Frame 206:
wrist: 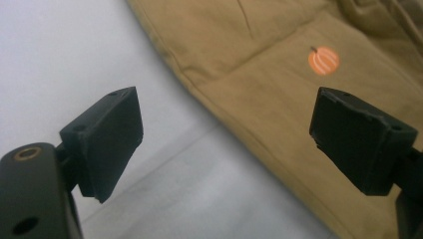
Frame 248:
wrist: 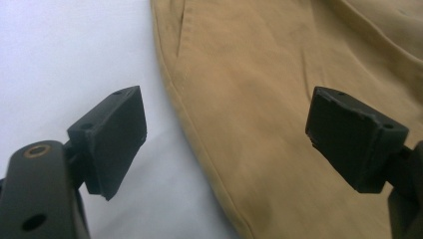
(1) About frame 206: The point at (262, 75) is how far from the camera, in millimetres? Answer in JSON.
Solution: {"estimate_mm": 163}
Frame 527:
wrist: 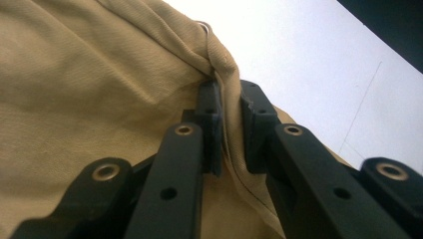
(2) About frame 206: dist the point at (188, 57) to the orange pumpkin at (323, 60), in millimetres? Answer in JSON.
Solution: {"estimate_mm": 107}
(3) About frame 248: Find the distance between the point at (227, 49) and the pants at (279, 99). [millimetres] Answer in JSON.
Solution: {"estimate_mm": 51}
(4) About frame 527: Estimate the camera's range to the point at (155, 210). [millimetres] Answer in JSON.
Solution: {"estimate_mm": 49}
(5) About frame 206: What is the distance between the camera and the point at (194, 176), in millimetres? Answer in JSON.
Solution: {"estimate_mm": 132}
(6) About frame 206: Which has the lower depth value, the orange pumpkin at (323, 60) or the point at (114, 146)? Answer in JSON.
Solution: {"estimate": "point at (114, 146)"}
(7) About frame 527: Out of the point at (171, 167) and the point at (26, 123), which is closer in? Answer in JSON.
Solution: {"estimate": "point at (171, 167)"}
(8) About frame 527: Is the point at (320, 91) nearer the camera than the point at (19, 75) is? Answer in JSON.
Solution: {"estimate": false}
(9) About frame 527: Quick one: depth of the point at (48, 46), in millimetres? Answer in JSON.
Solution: {"estimate_mm": 121}
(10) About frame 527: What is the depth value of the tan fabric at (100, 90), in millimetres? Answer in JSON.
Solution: {"estimate_mm": 125}
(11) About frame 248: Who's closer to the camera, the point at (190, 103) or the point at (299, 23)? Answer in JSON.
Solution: {"estimate": "point at (190, 103)"}
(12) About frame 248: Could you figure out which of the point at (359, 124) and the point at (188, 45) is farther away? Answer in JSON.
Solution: {"estimate": "point at (188, 45)"}
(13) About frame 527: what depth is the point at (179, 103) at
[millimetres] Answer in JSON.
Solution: {"estimate_mm": 135}
